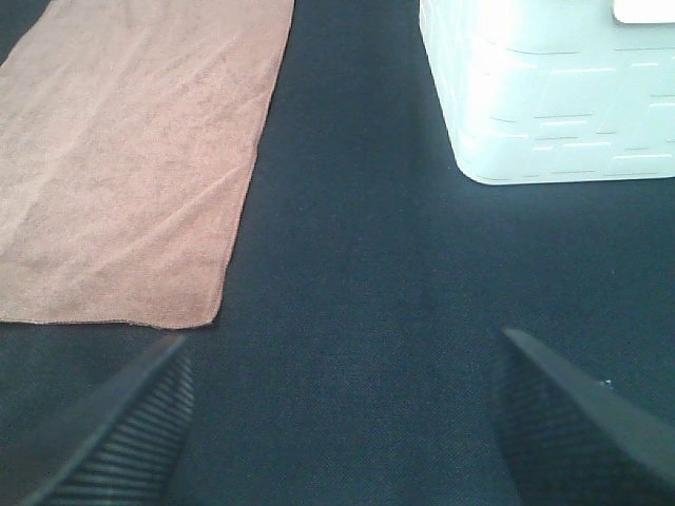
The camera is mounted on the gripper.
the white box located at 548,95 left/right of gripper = right
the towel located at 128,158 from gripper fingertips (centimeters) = 42.9
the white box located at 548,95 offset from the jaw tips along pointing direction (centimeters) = 30.6
